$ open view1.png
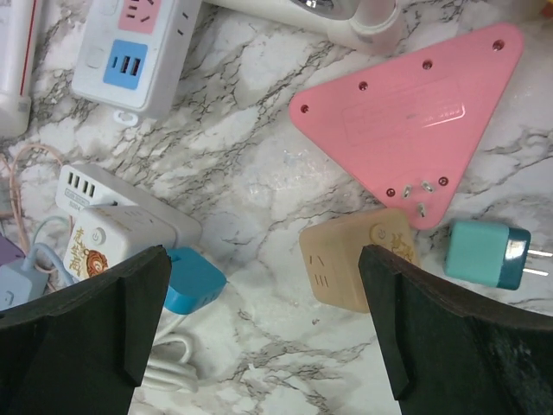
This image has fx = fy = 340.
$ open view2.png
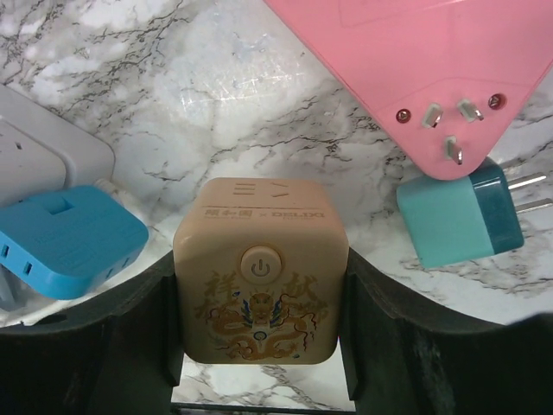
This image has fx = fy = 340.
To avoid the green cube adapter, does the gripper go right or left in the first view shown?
left
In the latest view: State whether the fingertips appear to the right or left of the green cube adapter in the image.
left
